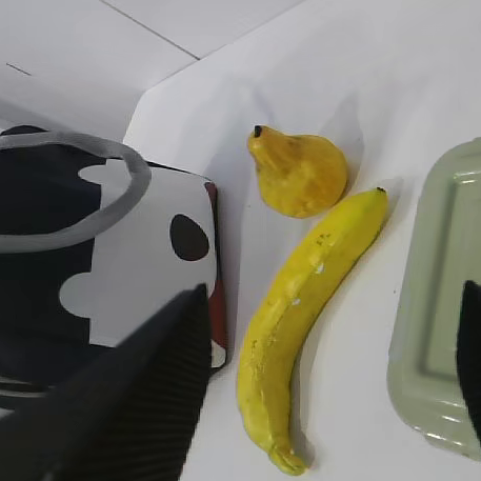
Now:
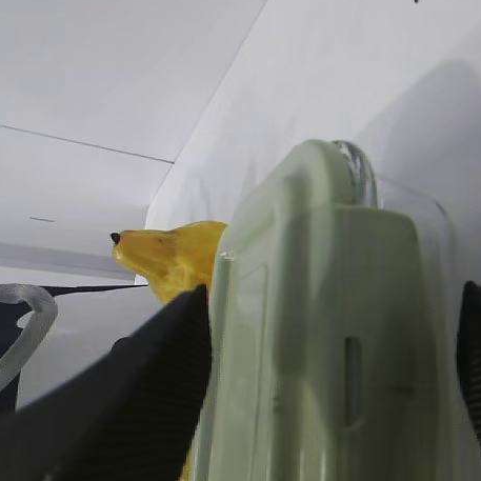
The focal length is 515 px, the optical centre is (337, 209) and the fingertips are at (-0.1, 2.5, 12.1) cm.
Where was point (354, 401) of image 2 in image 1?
out of view
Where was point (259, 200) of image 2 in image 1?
out of view
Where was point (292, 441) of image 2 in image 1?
out of view
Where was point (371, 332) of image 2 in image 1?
out of view
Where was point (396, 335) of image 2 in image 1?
out of view
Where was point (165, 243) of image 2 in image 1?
[294, 147]
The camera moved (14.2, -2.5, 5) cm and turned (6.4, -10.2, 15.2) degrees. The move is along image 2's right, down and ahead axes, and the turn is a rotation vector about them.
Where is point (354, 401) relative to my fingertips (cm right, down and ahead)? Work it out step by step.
Match in image 1: out of view, so can't triangulate
Depth by eye ≈ 11.4 cm
Right of the camera = (x − centre x) × depth / focal length = (354 − 337) × 11.4 / 515 = 0.4 cm
Down from the camera = (y − centre y) × depth / focal length = (401 − 209) × 11.4 / 515 = 4.3 cm
Offset = (right, down, depth) − fingertips = (0.4, 4.3, 11.4) − (-0.1, 2.5, 12.1) = (0.5, 1.8, -0.7) cm
Between the fingers? maybe
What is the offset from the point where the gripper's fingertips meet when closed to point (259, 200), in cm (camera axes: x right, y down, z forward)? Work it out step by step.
Match in image 1: out of view, so can't triangulate
Depth by eye ≈ 17.2 cm
Right of the camera = (x − centre x) × depth / focal length = (259 − 337) × 17.2 / 515 = -2.6 cm
Down from the camera = (y − centre y) × depth / focal length = (200 − 209) × 17.2 / 515 = -0.3 cm
Offset = (right, down, depth) − fingertips = (-2.6, -0.3, 17.2) − (-0.1, 2.5, 12.1) = (-2.5, -2.8, 5.1) cm
Between the fingers? no
